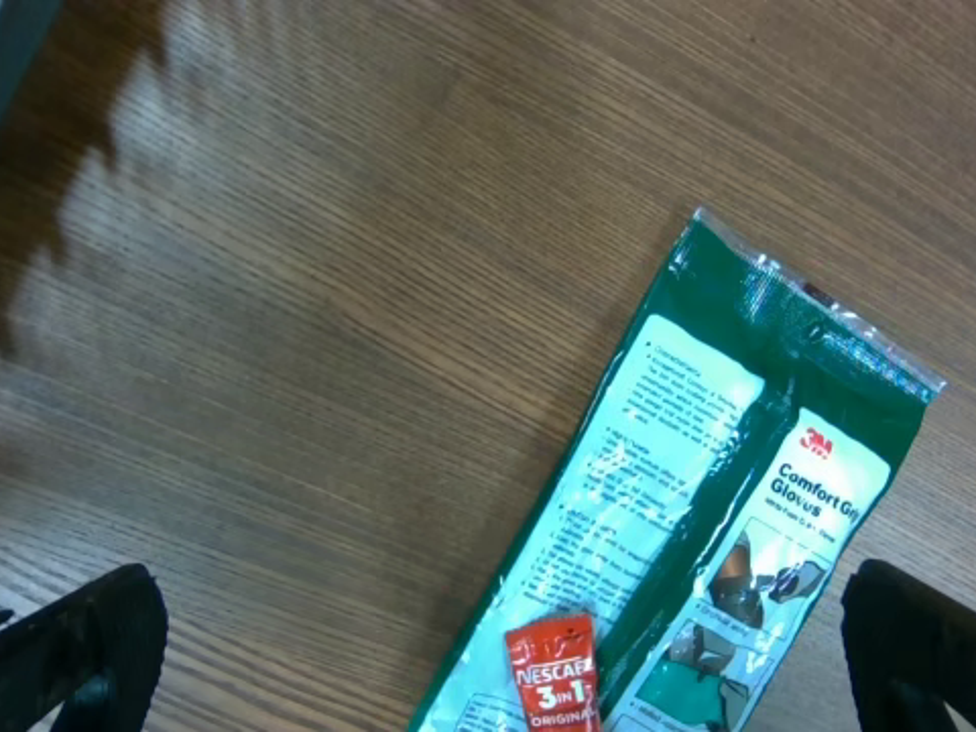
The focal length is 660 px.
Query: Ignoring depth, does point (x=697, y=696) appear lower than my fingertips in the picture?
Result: Yep.
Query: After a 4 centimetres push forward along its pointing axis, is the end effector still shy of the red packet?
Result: Yep
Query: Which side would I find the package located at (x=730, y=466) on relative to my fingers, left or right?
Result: Right, as far as I can tell.
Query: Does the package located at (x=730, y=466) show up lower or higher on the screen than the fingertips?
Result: The package located at (x=730, y=466) is higher in the image.
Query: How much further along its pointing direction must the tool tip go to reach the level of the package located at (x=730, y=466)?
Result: 14.1 centimetres forward.
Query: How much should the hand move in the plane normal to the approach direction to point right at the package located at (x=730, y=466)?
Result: You'd move 8.7 centimetres right and 7.3 centimetres down.
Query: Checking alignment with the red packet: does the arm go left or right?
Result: The red packet? right.
